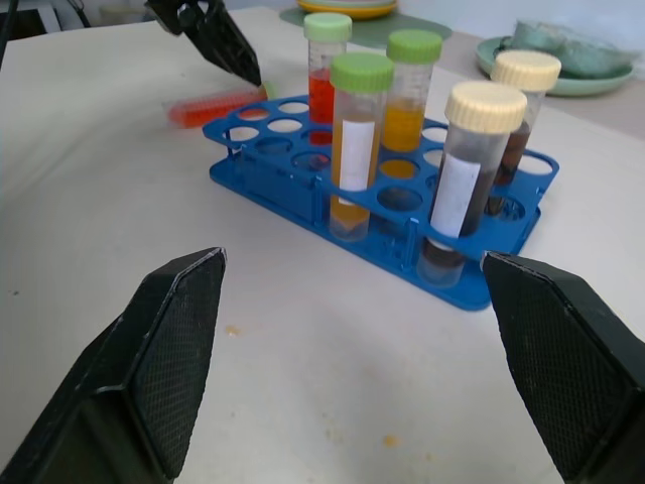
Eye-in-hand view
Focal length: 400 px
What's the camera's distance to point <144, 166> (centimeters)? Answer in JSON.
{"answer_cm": 35.8}

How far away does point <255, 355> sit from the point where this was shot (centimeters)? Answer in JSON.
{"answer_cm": 21.6}

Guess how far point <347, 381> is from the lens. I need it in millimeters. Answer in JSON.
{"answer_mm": 206}

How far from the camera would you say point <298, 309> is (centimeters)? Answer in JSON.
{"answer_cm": 24.3}

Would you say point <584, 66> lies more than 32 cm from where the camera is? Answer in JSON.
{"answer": true}

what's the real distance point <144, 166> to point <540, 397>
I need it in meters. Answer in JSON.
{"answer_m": 0.360}

